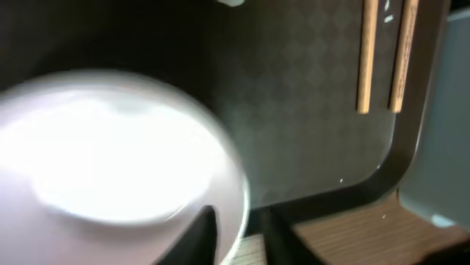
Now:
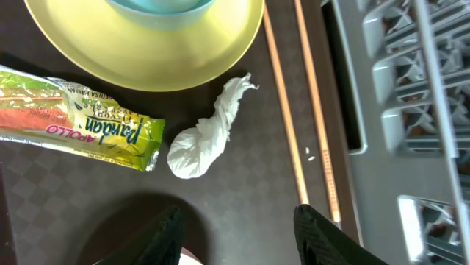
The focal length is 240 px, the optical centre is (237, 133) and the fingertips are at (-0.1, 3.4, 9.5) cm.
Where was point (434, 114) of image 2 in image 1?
out of view
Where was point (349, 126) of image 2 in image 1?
out of view
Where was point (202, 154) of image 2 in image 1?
out of view
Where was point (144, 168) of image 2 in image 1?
out of view
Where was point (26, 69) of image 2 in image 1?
out of view
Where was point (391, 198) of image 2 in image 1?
out of view
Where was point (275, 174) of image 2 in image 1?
[336, 32]
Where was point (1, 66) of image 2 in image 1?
out of view
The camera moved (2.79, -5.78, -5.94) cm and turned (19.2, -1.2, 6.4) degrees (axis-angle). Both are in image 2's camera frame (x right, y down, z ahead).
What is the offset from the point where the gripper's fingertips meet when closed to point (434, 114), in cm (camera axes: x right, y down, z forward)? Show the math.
Match in image 1: out of view, so can't triangulate
Depth: about 15.9 cm
Right of the camera: about 13.3 cm
Down from the camera: about -1.3 cm
From the fingertips = (right, down, depth) - fingertips = (13.3, -1.3, 15.9) - (-0.1, 3.4, 9.5) = (13.4, -4.7, 6.4) cm
Between the fingers? no
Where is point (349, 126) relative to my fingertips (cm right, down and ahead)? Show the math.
Match in image 1: out of view, so can't triangulate
Depth: about 22.9 cm
Right of the camera: about 10.9 cm
Down from the camera: about -0.7 cm
From the fingertips = (right, down, depth) - fingertips = (10.9, -0.7, 22.9) - (-0.1, 3.4, 9.5) = (11.0, -4.1, 13.4) cm
Between the fingers? no
